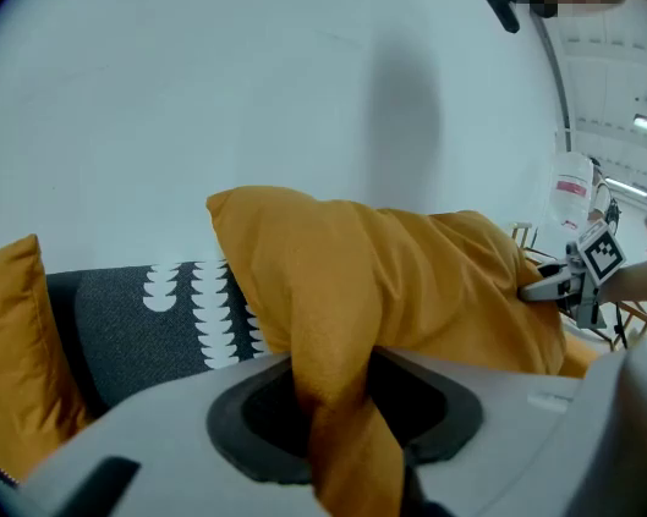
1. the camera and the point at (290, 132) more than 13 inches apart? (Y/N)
N.
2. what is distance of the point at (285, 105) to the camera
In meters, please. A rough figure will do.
About 0.21 meters from the camera.
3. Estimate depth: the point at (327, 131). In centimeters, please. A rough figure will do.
Maybe 25 centimeters.
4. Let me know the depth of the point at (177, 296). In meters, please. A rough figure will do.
0.20 meters.
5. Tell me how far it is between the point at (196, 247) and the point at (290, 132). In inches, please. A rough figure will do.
~8 inches
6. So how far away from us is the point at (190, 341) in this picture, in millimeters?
About 201 millimeters from the camera.
